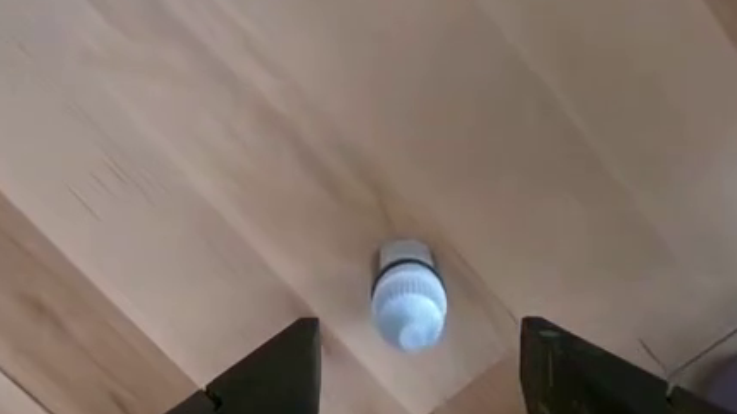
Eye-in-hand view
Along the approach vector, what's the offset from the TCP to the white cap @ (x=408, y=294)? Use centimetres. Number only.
1.6
